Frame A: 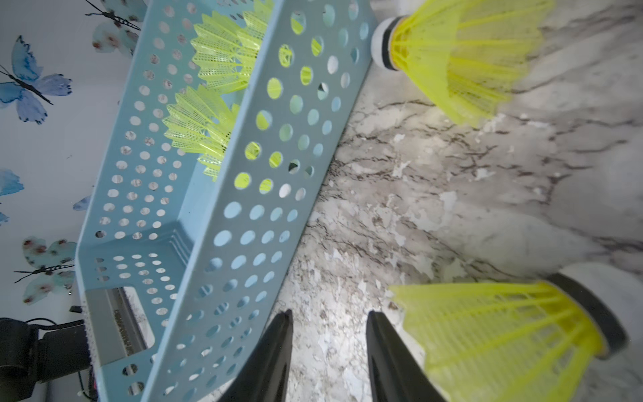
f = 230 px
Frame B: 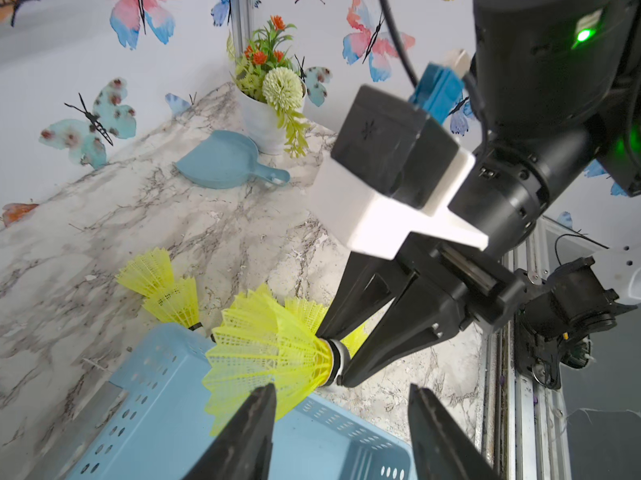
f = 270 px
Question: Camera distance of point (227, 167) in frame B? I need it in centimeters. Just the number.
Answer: 53.3

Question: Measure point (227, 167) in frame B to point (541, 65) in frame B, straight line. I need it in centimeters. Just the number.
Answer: 51.2

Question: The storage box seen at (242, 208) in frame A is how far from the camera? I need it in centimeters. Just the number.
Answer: 11.5

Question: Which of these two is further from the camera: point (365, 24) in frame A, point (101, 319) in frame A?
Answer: point (101, 319) in frame A

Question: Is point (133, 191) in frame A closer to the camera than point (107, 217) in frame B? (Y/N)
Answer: Y

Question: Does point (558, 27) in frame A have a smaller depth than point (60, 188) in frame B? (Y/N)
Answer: Y

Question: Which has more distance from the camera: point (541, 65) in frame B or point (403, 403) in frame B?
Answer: point (403, 403) in frame B

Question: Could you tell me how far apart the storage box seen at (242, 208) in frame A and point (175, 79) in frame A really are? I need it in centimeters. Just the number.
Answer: 20.1

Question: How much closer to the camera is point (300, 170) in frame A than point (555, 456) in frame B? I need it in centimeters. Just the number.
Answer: 19.9

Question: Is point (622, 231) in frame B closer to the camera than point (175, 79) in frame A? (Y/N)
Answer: N

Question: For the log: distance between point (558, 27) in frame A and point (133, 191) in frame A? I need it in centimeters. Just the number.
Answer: 34.6

